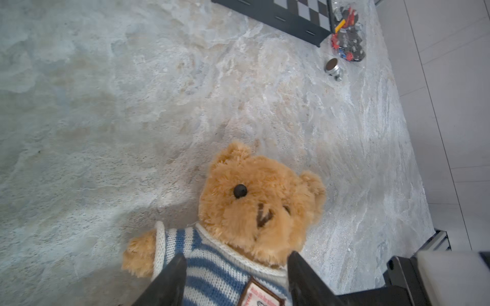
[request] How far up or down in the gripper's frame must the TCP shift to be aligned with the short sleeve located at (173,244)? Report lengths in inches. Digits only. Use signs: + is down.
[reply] +1.8
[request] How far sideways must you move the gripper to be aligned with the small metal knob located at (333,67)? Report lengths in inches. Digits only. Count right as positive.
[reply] +8.2
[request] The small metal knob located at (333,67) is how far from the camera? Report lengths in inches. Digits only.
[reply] 14.1
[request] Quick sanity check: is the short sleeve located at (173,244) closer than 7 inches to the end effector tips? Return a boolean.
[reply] True
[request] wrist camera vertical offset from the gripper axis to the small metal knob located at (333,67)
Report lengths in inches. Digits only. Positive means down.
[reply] -3.7
